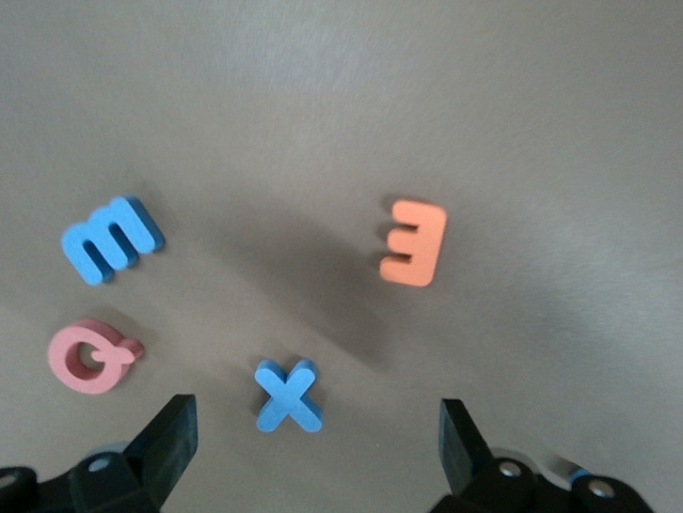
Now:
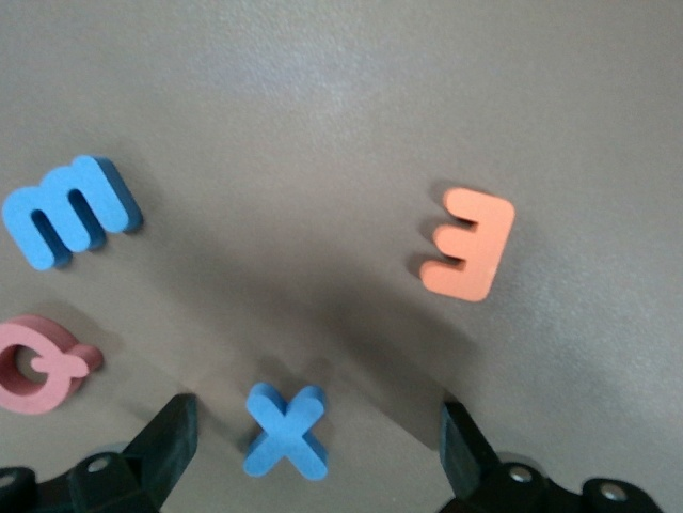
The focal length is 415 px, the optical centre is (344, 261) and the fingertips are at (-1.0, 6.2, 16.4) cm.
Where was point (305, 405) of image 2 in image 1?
[301, 375]
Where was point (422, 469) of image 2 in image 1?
[398, 419]
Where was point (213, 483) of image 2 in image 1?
[236, 440]
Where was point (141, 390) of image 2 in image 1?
[174, 371]
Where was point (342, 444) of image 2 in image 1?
[333, 402]
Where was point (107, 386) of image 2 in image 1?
[148, 369]
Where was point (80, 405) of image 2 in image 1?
[130, 385]
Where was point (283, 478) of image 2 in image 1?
[288, 431]
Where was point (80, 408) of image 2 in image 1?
[130, 388]
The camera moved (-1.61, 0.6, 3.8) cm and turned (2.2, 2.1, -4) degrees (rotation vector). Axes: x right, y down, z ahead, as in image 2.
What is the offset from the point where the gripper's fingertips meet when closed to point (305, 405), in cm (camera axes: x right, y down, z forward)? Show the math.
Match in image 1: (301, 375)
Lens distortion: small
Without the rotation = (301, 375) rotated by (-2.2, -2.1, 4) degrees = (276, 389)
Parallax in x = 276 - 305 = -29 px
Pixels from centre = 276 - 344 = -68 px
Depth = (focal length * move right - pixels from centre * move ahead) / parallax = (415 * (-1.61) - (-68) * 3.8) / (-29) = (-668.15 - (-258.4)) / (-29) = -409.75 / (-29) = 14.1 cm
Right of the camera = (x - centre x) * depth / focal length = (305 - 344) * 14.1 / 415 = -1.3 cm
Down from the camera = (y - centre y) * depth / focal length = (405 - 261) * 14.1 / 415 = 4.9 cm
Offset = (right, down, depth) - fingertips = (-1.3, 4.9, 14.1) - (-1.0, 6.2, 16.4) = (-0.3, -1.3, -2.3) cm
Would closing now pinch that exact spot? maybe
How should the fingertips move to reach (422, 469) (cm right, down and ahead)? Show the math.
Match in image 1: (398, 419)
Lens distortion: small
Without the rotation = (398, 419) rotated by (-2.2, -2.1, 4) degrees = (372, 440)
Parallax in x = 372 - 422 = -50 px
Pixels from centre = 372 - 344 = 28 px
Depth = (focal length * move right - pixels from centre * move ahead) / parallax = (415 * (-1.61) - 28 * 3.8) / (-50) = (-668.15 - 106.4) / (-50) = -774.55 / (-50) = 15.5 cm
Right of the camera = (x - centre x) * depth / focal length = (422 - 344) * 15.5 / 415 = 2.9 cm
Down from the camera = (y - centre y) * depth / focal length = (469 - 261) * 15.5 / 415 = 7.8 cm
Offset = (right, down, depth) - fingertips = (2.9, 7.8, 15.5) - (-1.0, 6.2, 16.4) = (3.9, 1.6, -0.9) cm
Would closing now pinch that exact spot? maybe
